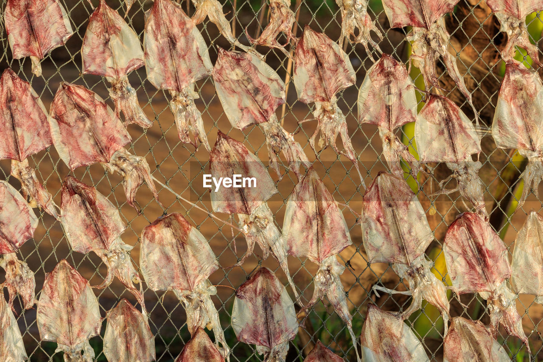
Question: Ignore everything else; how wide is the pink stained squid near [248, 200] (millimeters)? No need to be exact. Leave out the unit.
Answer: 101

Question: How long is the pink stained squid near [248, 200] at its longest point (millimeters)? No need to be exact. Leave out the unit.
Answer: 290

